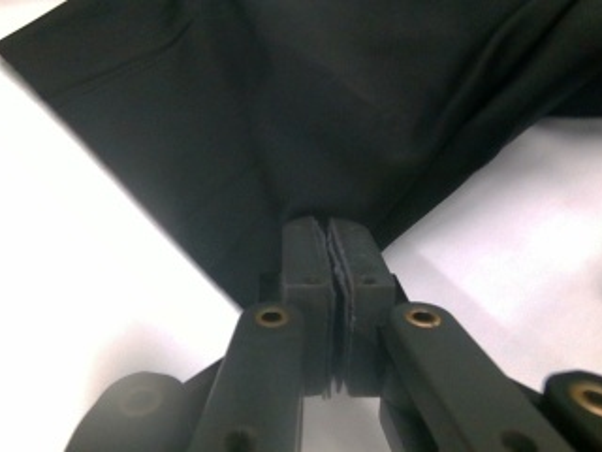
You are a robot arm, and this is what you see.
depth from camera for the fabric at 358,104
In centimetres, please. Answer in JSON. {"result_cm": 12.2}
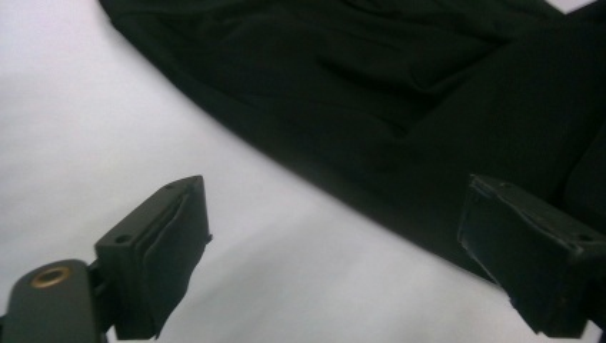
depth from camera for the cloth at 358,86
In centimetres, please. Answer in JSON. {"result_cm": 18.9}
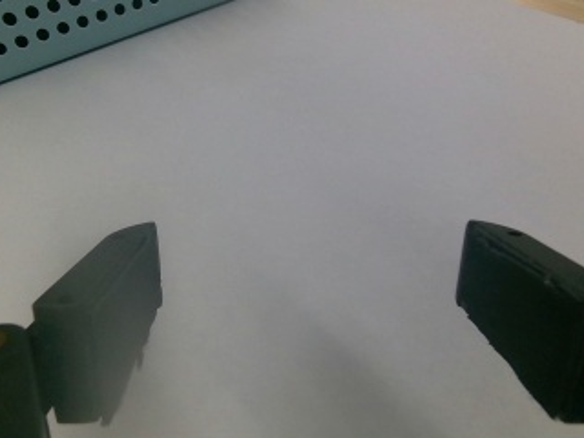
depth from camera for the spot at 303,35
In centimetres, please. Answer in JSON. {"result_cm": 31.3}
